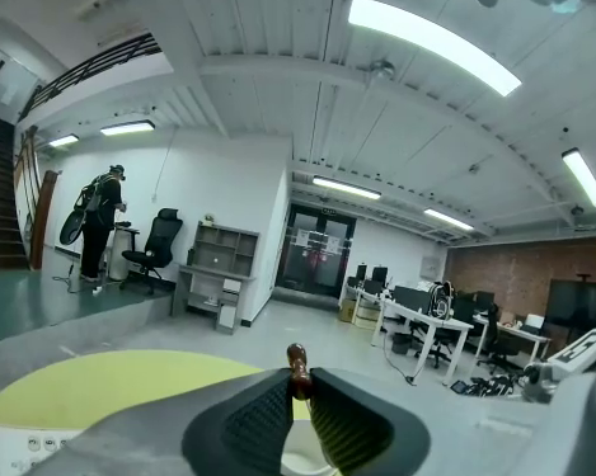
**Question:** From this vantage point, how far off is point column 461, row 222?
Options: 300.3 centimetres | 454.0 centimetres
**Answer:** 300.3 centimetres

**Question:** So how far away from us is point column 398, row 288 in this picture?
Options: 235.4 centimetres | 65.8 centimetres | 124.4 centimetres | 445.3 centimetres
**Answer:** 235.4 centimetres

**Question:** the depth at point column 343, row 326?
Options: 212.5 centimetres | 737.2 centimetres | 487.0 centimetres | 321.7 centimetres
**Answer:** 321.7 centimetres

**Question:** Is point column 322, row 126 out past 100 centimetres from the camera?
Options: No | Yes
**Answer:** Yes

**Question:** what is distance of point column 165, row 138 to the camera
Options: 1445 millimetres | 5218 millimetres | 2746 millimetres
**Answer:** 2746 millimetres

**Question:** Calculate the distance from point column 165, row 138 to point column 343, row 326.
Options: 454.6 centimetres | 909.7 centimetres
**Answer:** 454.6 centimetres

